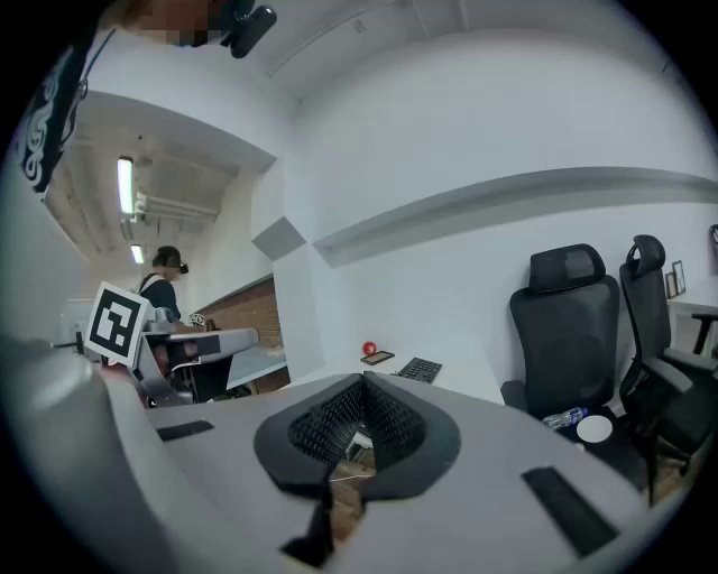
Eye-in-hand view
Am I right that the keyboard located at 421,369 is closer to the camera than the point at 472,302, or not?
yes

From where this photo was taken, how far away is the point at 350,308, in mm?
1105mm or so.

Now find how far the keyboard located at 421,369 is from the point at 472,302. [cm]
Best guess: 43.2cm.

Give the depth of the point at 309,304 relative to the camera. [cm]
Estimated at 103.5cm.

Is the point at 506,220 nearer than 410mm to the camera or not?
no

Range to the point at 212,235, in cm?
Estimated at 231.1cm.

